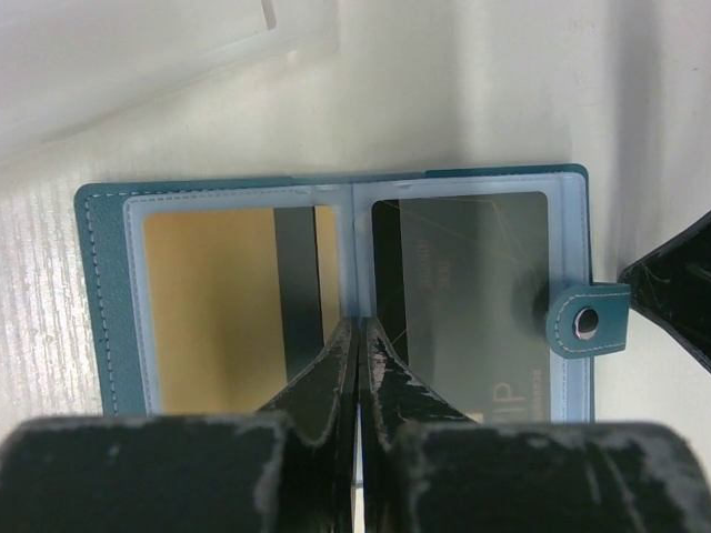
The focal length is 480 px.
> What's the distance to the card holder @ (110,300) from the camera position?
5.3 inches.
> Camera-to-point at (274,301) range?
5.7 inches.
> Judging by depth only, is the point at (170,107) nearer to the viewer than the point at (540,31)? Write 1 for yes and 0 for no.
1
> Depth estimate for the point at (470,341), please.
6.4 inches.
